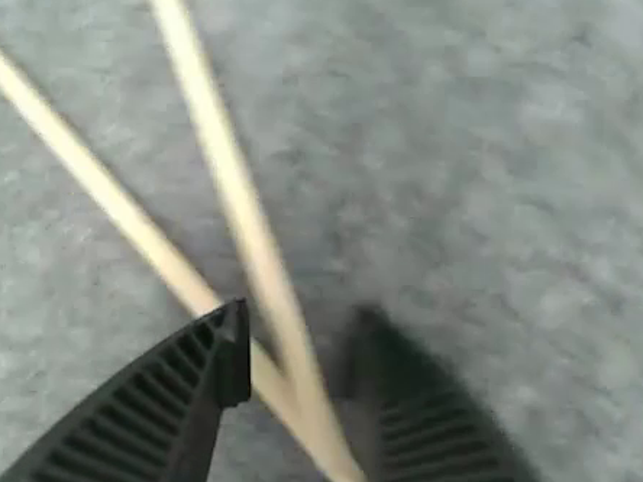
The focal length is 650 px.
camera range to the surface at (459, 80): 14 cm
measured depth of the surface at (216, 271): 14 cm
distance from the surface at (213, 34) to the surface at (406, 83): 5 cm
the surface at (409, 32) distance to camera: 15 cm
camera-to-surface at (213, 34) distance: 16 cm
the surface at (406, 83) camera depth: 15 cm
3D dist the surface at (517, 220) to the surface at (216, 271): 6 cm
